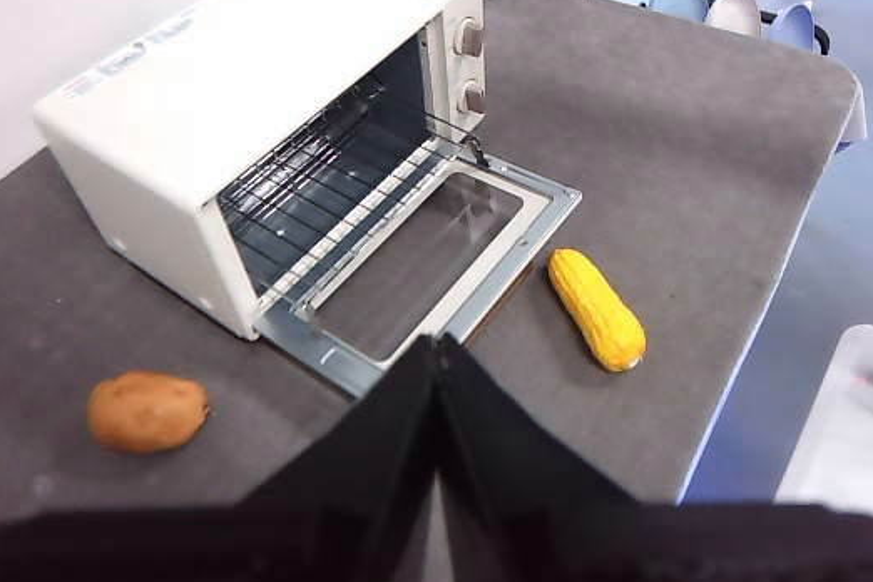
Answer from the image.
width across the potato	6.2 centimetres
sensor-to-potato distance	59.1 centimetres
